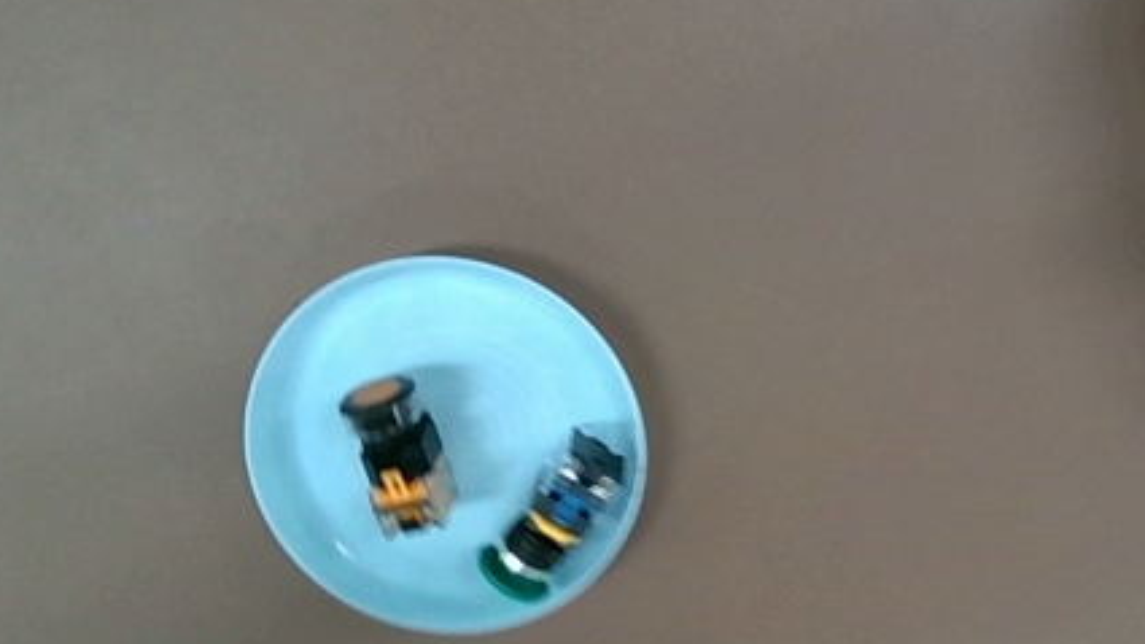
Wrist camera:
Please work out how wide the light blue plate is.
Answer: 18.7 cm
How far does the camera sit from the light blue plate?
Answer: Estimated at 49.2 cm.
